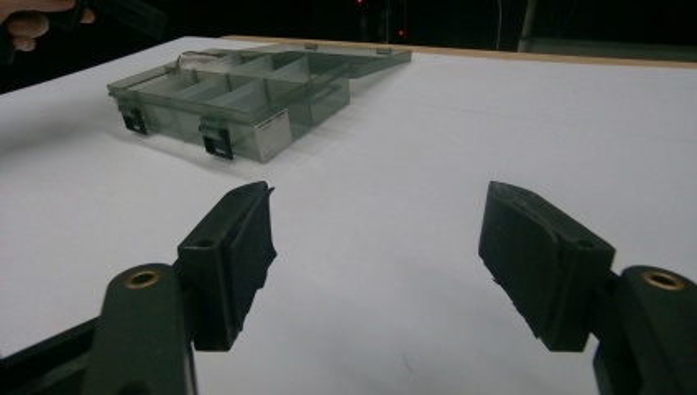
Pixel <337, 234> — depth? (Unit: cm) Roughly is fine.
20

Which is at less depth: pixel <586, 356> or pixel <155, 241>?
pixel <586, 356>

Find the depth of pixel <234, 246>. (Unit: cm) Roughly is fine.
7

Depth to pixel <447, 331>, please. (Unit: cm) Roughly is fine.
15

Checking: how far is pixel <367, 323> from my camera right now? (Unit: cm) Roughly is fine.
15

